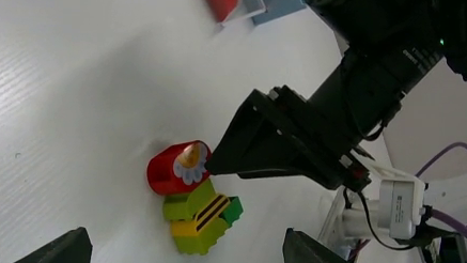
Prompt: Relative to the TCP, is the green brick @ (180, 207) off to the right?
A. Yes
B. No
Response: B. No

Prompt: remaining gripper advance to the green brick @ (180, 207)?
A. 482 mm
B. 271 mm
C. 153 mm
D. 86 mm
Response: C. 153 mm

